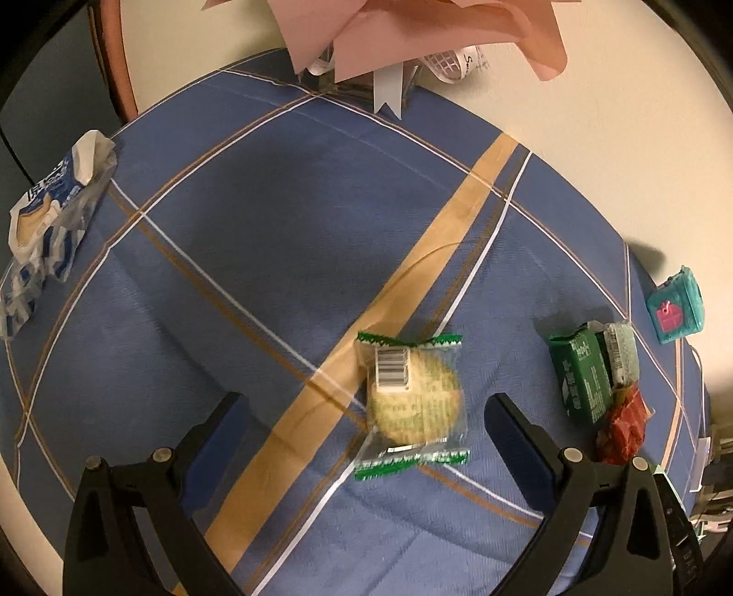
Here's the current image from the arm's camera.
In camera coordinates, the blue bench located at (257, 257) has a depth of 0.167m.
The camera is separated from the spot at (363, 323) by 0.164m.
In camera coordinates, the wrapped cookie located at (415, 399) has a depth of 0.136m.
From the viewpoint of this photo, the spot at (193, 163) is 0.187m away.
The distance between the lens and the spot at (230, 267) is 0.162m.
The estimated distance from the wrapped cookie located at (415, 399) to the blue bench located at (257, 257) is 0.126m.
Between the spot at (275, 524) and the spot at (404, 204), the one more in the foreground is the spot at (275, 524).
